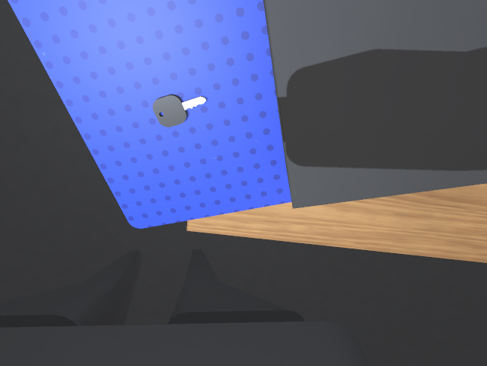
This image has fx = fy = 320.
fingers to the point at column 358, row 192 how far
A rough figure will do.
about 0.17 meters
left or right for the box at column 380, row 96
right
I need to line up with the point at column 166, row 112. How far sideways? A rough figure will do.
0.03 meters left
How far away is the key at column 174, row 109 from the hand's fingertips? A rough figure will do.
about 0.18 meters
